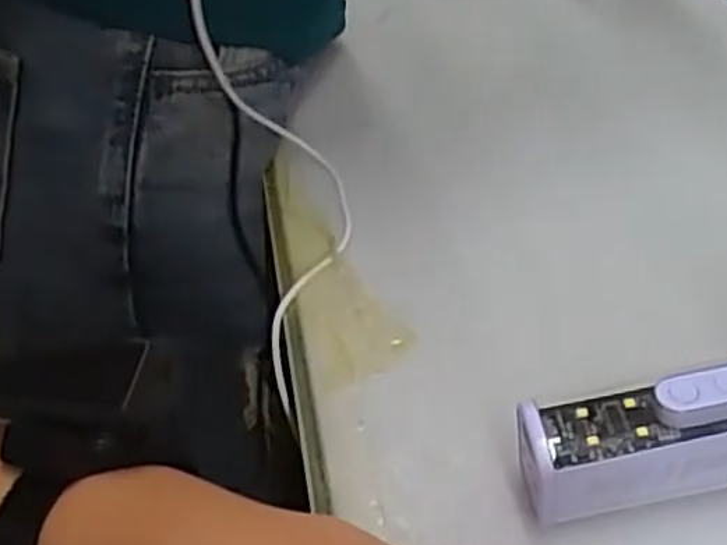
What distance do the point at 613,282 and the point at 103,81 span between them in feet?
1.100

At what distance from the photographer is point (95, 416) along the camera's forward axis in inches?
11.47

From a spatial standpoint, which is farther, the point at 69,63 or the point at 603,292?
the point at 603,292

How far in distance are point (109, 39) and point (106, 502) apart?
231 mm

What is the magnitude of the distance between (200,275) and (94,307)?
61mm

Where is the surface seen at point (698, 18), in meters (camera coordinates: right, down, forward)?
(0.234, -0.177, 0.587)

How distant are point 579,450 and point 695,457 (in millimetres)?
37

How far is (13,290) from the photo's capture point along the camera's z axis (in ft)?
1.629

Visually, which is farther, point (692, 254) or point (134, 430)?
point (692, 254)

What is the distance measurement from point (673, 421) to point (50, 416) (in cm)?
19.9

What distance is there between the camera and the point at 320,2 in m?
0.535

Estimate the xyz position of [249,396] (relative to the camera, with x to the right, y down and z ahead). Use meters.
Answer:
(-0.068, 0.075, 0.546)

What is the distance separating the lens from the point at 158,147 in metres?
0.444

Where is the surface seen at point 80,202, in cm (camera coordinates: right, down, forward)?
(-14.0, -3.5, 45.3)

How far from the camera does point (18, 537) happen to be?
0.294 metres

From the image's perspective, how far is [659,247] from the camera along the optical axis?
1.842 ft

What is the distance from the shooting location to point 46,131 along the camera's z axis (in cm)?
44.2

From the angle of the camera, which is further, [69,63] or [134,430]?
[69,63]

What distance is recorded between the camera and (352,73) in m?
0.577

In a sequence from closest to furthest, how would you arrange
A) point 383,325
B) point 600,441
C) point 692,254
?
point 600,441 < point 383,325 < point 692,254

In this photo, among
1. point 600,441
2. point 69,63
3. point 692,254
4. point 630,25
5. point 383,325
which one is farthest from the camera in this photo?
point 630,25

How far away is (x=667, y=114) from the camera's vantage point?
0.572 meters

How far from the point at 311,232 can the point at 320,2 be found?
18.8 centimetres
